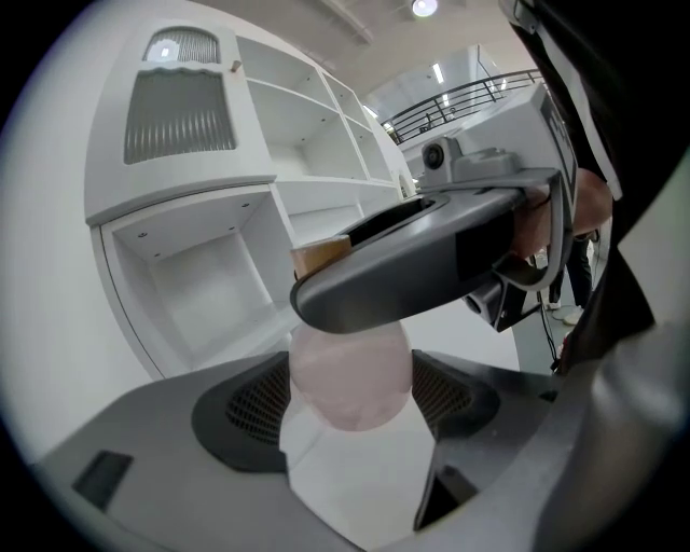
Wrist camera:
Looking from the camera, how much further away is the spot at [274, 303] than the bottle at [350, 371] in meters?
Approximately 0.387 m.
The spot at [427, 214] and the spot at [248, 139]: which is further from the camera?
Looks like the spot at [248, 139].
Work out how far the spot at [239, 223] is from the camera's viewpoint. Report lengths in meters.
The camera is 0.355 m from the spot at [239, 223].
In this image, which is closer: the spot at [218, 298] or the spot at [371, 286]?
The spot at [371, 286] sits closer.
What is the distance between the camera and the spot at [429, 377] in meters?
0.050 m from the camera.
